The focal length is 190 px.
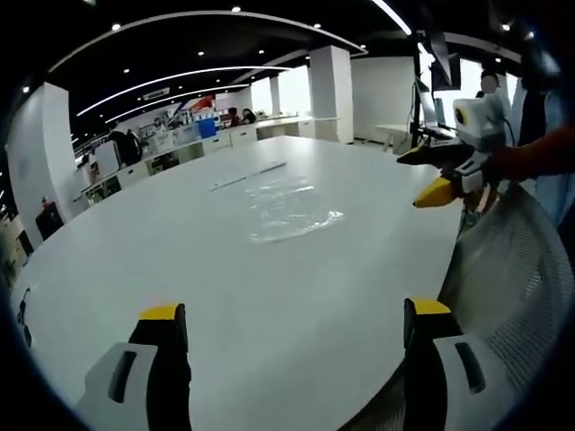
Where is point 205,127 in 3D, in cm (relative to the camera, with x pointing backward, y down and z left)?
(-206.2, -112.7, 110.8)

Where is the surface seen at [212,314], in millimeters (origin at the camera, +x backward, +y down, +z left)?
(-193, 121, 96)

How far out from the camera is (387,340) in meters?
0.147

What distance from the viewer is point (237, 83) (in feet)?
18.386

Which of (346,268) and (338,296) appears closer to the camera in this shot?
(338,296)

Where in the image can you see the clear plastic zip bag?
(289, 208)

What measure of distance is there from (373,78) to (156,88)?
590.1 centimetres

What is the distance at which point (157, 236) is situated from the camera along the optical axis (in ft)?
1.112

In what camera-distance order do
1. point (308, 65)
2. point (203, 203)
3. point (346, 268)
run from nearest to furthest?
point (346, 268), point (203, 203), point (308, 65)

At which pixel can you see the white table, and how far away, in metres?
(136,268), 0.253 metres

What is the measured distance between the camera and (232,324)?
0.597 ft

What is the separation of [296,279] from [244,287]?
0.068m

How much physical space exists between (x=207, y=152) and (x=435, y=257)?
246.2 cm

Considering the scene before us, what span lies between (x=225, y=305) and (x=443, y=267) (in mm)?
314

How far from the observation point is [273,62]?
4202 mm

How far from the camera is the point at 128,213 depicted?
1.512ft

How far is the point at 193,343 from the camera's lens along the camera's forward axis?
0.511ft

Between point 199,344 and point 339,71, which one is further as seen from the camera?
point 339,71

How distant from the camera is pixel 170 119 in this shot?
15.159 feet
